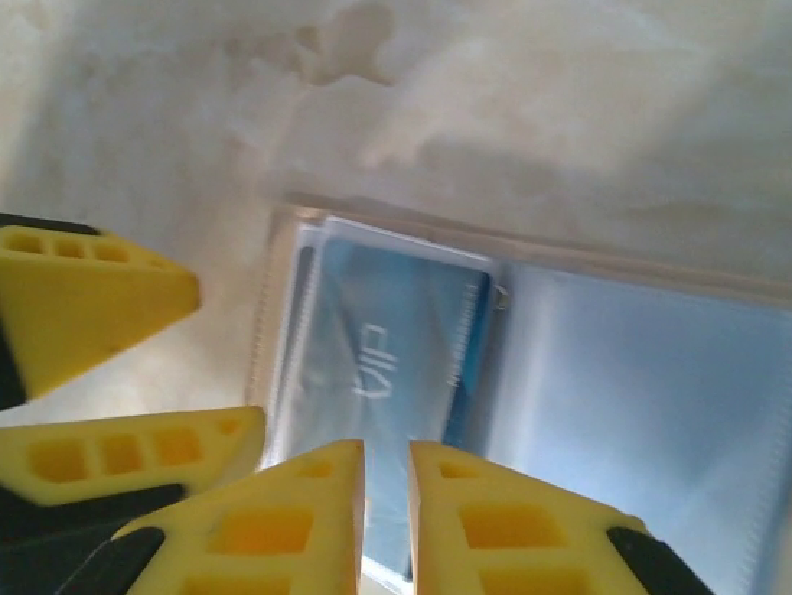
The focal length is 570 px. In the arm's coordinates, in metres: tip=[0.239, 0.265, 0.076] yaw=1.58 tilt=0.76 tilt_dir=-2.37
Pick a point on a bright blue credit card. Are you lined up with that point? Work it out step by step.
Bright blue credit card: at (394, 324)
Going straight down, the gripper lands at: (523, 404)
Error right in the picture ≈ -0.034 m
Error up in the picture ≈ 0.020 m
Picture right, in the arm's axes = (cos(yaw), sin(yaw)) = (cos(1.58), sin(1.58)) = (-0.009, 1.000)
Picture up, in the arm's axes = (-sin(yaw), cos(yaw)) = (-1.000, -0.009)
Move = error right × picture right + error up × picture up = -0.034 × (-0.009, 1.000) + 0.020 × (-1.000, -0.009) = (-0.020, -0.034) m
New position = tip + move = (0.239, 0.265) + (-0.020, -0.034) = (0.219, 0.231) m
Length of the move = √((-0.020)² + (-0.034)²) = 0.039 m
Lined up (within 0.02 m)? 0.039 ≥ 0.02, so no
